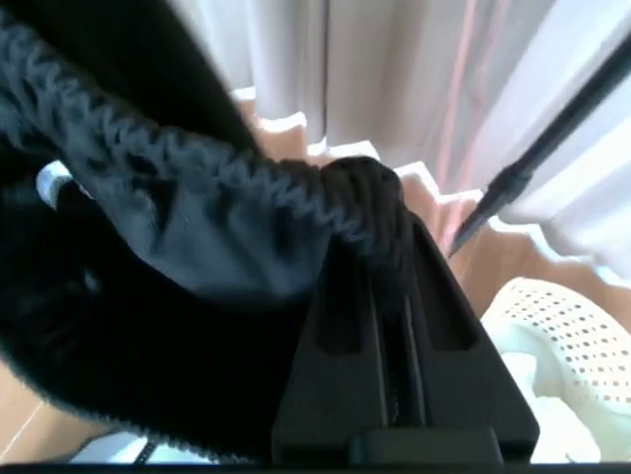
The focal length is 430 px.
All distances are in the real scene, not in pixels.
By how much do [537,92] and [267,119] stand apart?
0.852 m

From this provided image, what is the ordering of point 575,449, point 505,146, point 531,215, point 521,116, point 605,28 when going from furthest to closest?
point 531,215
point 505,146
point 521,116
point 575,449
point 605,28

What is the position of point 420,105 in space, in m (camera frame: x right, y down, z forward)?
(0.265, -0.329, 1.059)

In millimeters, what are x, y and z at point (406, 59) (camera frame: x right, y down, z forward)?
(204, -392, 933)

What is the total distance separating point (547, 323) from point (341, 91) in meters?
0.822

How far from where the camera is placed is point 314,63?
1036 mm

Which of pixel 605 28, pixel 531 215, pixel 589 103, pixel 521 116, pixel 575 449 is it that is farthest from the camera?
pixel 531 215

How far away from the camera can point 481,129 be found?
0.979m

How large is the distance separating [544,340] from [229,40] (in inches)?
48.61

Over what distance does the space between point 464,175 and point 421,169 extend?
19.5 centimetres

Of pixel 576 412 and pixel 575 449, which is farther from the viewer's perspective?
pixel 576 412

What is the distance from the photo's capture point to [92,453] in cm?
89.8

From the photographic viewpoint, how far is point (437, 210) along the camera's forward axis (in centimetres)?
135.6

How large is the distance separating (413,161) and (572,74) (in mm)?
545

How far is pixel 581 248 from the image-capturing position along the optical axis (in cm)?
122.5

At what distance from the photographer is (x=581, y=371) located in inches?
42.15

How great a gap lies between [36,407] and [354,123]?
1.158 meters

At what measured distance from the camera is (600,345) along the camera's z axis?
98.4cm

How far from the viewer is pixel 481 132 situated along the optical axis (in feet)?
3.241

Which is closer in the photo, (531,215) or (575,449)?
(575,449)

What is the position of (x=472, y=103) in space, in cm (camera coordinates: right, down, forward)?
(36.3, -30.7, 95.8)

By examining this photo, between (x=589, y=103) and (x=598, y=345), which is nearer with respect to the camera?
(x=589, y=103)

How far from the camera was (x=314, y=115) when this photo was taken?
1.245 meters
